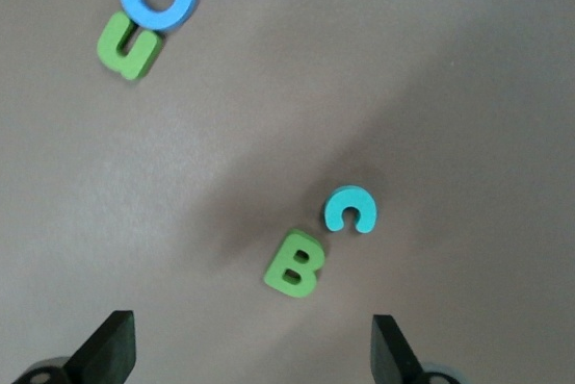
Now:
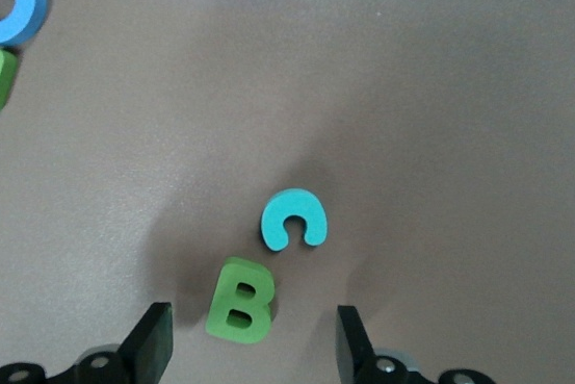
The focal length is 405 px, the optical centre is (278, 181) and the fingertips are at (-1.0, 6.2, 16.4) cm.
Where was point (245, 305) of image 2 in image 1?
[299, 267]
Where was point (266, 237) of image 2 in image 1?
[327, 220]
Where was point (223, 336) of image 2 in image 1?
[276, 287]
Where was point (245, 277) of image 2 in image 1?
[304, 246]
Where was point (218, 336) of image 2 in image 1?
[273, 287]
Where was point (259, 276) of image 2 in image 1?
[314, 247]
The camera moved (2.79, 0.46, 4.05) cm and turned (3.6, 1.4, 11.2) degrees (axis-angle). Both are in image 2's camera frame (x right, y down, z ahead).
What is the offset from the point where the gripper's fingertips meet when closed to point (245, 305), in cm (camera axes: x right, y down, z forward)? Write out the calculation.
Match in image 1: (299, 267)
Lens distortion: small
With the camera's turn undone = (299, 267) rotated by (-3.6, -1.4, -11.2) degrees = (308, 289)
Disparity in x = 308 − 245 = 63 px
Pixels from centre = 308 − 278 = 30 px
Depth = (focal length × move right − pixels from centre × move ahead) ÷ disparity = (405 × 2.79 − 30 × 4.05) ÷ 63 = (1129.95 − 121.5) ÷ 63 = 1008.45 ÷ 63 = 16.0 cm
Right of the camera = (x − centre x) × depth ÷ focal length = (245 − 278) × 16.0 ÷ 405 = -1.3 cm
Down from the camera = (y − centre y) × depth ÷ focal length = (305 − 181) × 16.0 ÷ 405 = 4.9 cm
From the fingertips = (right, down, depth) − fingertips = (-1.3, 4.9, 16.0) − (-1.0, 6.2, 16.4) = (-0.3, -1.3, -0.4) cm
Between the fingers? maybe
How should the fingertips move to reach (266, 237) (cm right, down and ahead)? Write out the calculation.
Match in image 1: (327, 220)
Lens distortion: small
With the camera's turn undone = (327, 220) rotated by (-3.6, -1.4, -11.2) degrees = (327, 236)
Disparity in x = 327 − 266 = 61 px
Pixels from centre = 327 − 278 = 49 px
Depth = (focal length × move right − pixels from centre × move ahead) ÷ disparity = (405 × 2.79 − 49 × 4.05) ÷ 61 = (1129.95 − 198.45) ÷ 61 = 931.5 ÷ 61 = 15.3 cm
Right of the camera = (x − centre x) × depth ÷ focal length = (266 − 278) × 15.3 ÷ 405 = -0.5 cm
Down from the camera = (y − centre y) × depth ÷ focal length = (237 − 181) × 15.3 ÷ 405 = 2.1 cm
From the fingertips = (right, down, depth) − fingertips = (-0.5, 2.1, 15.3) − (-1.0, 6.2, 16.4) = (0.5, -4.1, -1.1) cm
Between the fingers? no
